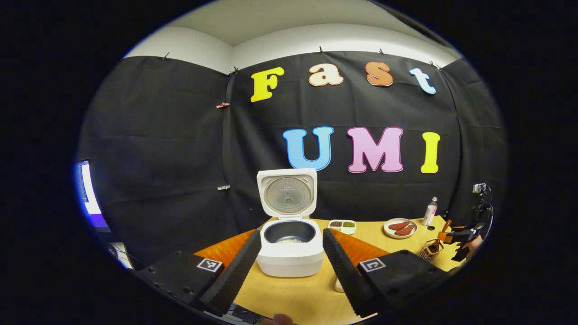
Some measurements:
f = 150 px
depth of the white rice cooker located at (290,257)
13.1 in
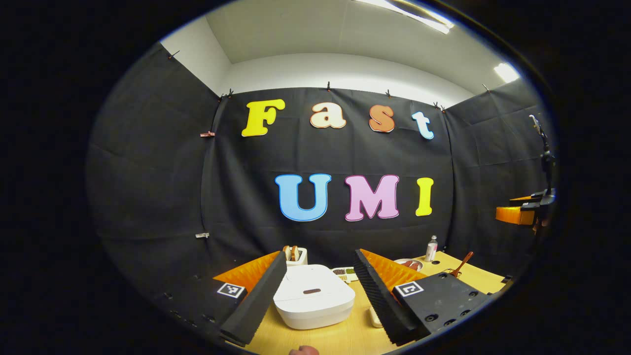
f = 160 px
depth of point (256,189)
36.5 in
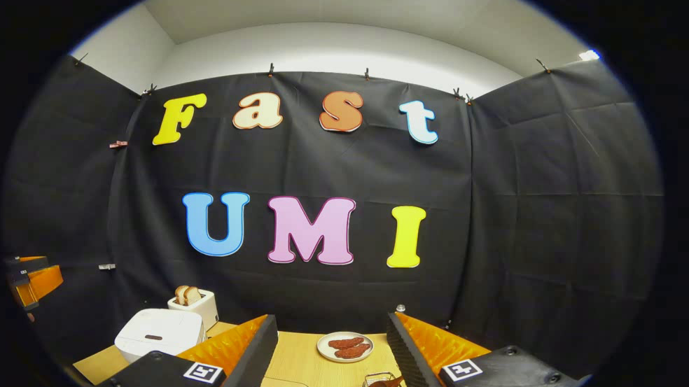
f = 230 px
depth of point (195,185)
33.7 in
